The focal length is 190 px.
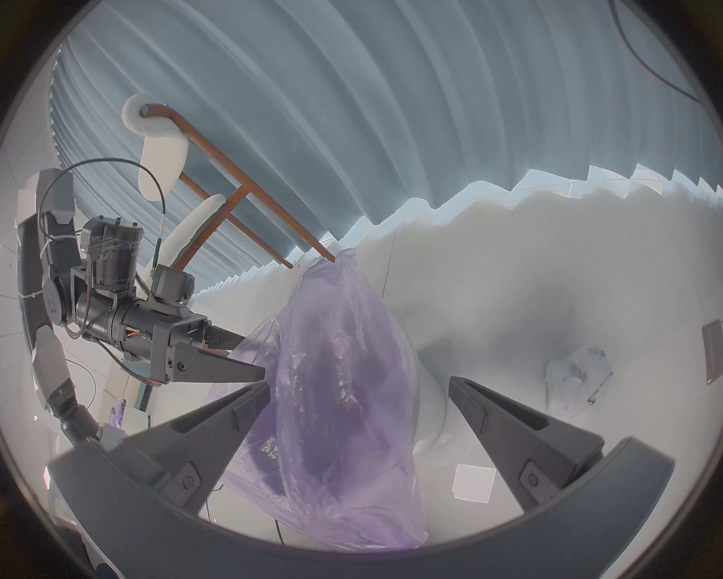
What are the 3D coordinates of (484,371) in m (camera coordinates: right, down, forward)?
(0.209, 0.138, 0.281)

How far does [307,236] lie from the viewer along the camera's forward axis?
1.834 feet

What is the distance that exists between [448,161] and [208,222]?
2.049 feet

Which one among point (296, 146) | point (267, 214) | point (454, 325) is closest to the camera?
point (454, 325)

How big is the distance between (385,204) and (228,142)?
1.876 ft

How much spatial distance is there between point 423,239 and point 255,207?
0.658 m

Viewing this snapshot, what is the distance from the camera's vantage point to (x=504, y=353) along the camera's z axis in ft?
0.905

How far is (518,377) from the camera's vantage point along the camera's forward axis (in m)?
0.243

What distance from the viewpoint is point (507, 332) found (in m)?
0.289

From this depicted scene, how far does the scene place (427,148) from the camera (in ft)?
1.299

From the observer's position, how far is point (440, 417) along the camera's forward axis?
0.279 m

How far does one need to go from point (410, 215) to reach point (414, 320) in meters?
0.361

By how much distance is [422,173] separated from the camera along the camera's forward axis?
438 millimetres

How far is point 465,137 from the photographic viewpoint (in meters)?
0.375

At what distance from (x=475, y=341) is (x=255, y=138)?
0.741 meters

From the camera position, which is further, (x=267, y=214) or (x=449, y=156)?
(x=267, y=214)

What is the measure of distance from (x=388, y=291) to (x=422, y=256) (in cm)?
12.5

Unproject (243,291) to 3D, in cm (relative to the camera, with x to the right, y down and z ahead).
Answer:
(-73.2, 1.0, 109.8)

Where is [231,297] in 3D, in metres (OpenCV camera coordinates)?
(-0.894, 0.053, 1.189)

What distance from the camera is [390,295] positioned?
0.475 metres

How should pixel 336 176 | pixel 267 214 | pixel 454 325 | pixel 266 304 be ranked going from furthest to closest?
pixel 266 304 > pixel 267 214 > pixel 336 176 > pixel 454 325

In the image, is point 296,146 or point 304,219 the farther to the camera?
point 304,219

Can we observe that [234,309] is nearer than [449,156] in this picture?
No
